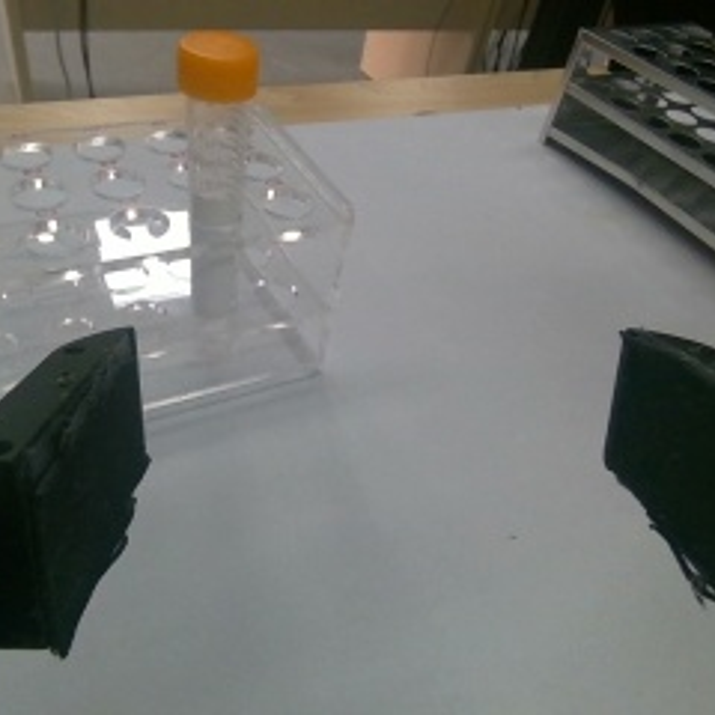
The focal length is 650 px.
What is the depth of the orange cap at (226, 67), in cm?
16.0
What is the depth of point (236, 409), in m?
0.238
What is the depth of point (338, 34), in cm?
246.0
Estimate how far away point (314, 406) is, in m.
0.244
